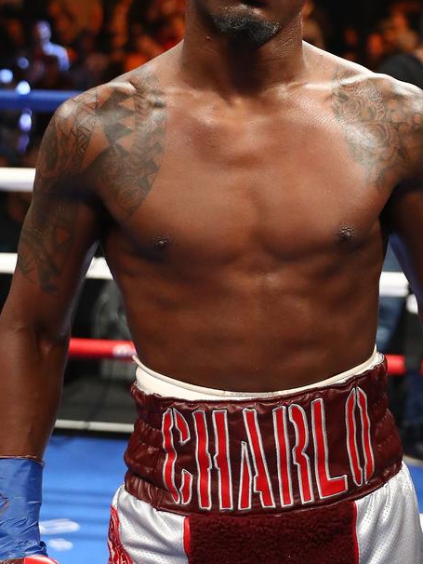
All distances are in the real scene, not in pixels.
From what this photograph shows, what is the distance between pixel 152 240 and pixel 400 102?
1.23 ft

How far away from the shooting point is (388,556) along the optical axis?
150 cm

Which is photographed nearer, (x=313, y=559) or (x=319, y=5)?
(x=313, y=559)

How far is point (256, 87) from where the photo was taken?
5.05ft

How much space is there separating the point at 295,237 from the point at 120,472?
222 centimetres

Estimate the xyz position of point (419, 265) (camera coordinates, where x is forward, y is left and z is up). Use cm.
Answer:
(159, -28, 2)

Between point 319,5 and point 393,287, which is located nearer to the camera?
point 393,287

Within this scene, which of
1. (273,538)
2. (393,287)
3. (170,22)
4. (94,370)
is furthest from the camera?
(170,22)

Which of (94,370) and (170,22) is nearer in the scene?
(94,370)

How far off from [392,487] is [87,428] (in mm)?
2408

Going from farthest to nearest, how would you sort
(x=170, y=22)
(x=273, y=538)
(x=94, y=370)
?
(x=170, y=22) > (x=94, y=370) > (x=273, y=538)

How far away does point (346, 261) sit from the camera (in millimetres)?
1497

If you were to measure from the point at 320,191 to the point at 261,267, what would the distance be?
120 mm

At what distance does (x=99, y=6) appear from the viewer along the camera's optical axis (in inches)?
315

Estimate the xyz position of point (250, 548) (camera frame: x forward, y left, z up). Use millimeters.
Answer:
(1465, -47, -319)

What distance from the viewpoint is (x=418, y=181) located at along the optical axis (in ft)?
5.07

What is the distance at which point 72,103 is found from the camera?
1.56m

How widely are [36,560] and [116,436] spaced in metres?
2.38

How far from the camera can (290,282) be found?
147 centimetres

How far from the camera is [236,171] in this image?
149cm

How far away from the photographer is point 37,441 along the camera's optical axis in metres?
1.57

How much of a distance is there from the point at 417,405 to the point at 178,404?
7.30 ft

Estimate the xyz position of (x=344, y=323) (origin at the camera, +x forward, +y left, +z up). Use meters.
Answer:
(1.50, -0.17, -0.05)
